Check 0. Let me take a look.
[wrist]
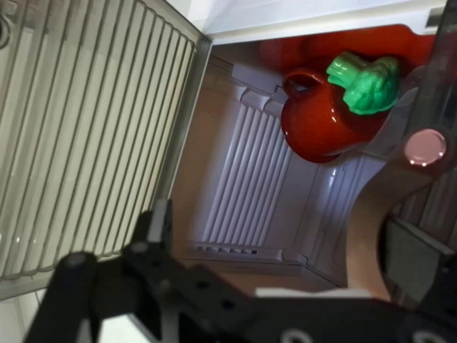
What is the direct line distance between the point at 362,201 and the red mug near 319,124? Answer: Best guess: 22.9 cm.
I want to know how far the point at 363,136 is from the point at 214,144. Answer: I'd say 15.9 cm.
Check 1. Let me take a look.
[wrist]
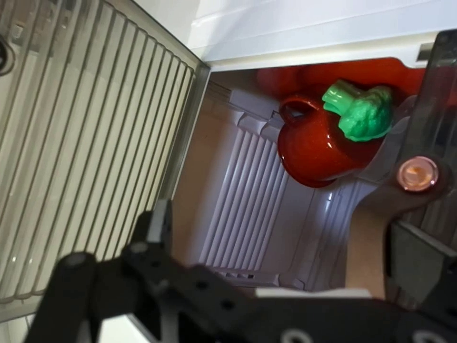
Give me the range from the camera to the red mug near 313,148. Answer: 38.5 cm from the camera.
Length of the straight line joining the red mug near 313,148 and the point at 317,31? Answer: I'd say 18.6 cm.
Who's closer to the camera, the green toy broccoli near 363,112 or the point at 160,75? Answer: That's the point at 160,75.
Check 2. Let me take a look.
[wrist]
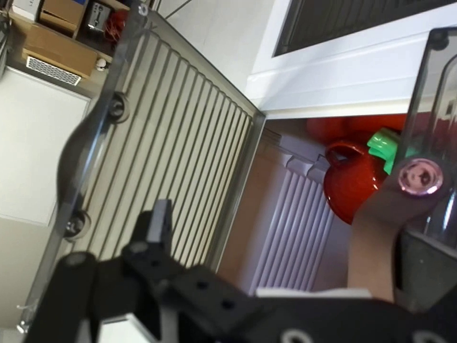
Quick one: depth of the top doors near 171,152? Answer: Roughly 27.5 cm from the viewpoint.
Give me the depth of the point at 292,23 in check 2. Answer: 35.5 cm, roughly.
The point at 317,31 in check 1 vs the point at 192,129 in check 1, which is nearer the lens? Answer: The point at 317,31 in check 1, it seems.
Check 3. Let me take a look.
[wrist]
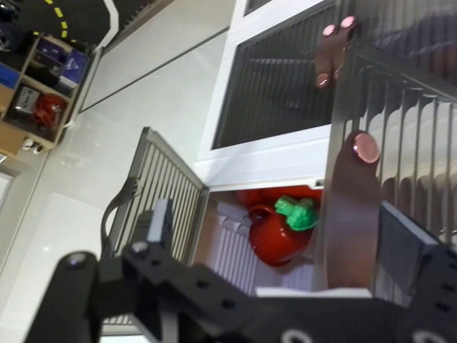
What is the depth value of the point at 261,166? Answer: 45.6 cm or so.
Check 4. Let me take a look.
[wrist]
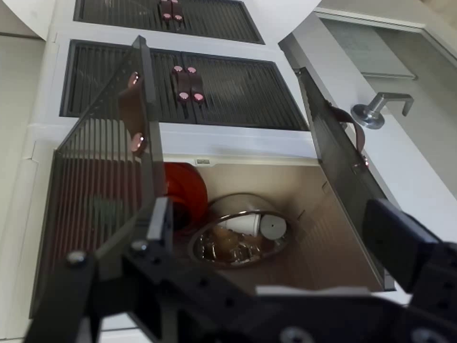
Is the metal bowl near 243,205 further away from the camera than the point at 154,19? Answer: no
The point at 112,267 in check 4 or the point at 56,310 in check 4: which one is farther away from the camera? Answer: The point at 112,267 in check 4 is further.
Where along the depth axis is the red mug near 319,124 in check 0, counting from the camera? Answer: Looks like 37.9 cm.
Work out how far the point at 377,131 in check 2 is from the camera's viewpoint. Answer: It's about 38.8 cm away.
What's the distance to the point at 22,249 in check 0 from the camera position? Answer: 20.4 cm, roughly.
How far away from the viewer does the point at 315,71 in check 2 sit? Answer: 31.0 cm.
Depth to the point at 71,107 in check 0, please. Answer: Around 21.1 cm.
